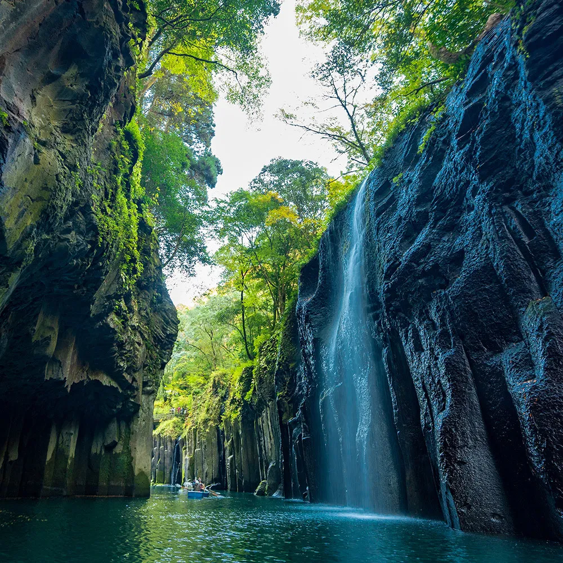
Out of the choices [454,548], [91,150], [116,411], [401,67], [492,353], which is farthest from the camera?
[116,411]

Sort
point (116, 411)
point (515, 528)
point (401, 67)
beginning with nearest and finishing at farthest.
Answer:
point (515, 528) → point (401, 67) → point (116, 411)

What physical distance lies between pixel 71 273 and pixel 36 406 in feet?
22.0

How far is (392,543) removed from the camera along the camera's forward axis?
5141 mm

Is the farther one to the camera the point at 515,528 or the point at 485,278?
the point at 485,278

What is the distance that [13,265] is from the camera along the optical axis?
5.94m

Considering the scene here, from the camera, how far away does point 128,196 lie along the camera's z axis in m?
12.5

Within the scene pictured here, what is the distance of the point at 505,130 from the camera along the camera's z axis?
6.87m

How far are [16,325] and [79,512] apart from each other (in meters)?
4.60

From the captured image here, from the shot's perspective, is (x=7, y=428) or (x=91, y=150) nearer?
(x=91, y=150)

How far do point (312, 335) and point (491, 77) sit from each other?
32.4 feet

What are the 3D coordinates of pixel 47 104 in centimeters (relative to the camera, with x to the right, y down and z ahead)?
(-408, -307, 655)

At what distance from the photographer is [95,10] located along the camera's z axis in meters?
7.09

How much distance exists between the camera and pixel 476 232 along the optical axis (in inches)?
281

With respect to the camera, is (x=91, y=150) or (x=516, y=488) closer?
(x=516, y=488)

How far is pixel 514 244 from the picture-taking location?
620cm

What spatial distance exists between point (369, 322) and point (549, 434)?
6.39 metres

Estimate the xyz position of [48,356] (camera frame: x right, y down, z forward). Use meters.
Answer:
(-6.12, 1.96, 9.87)

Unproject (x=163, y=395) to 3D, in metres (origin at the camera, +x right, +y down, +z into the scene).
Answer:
(-12.31, 11.90, 39.25)

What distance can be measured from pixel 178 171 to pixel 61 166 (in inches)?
562

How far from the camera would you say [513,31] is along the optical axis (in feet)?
21.8

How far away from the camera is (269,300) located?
88.2 feet

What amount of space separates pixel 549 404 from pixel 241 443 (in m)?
21.0
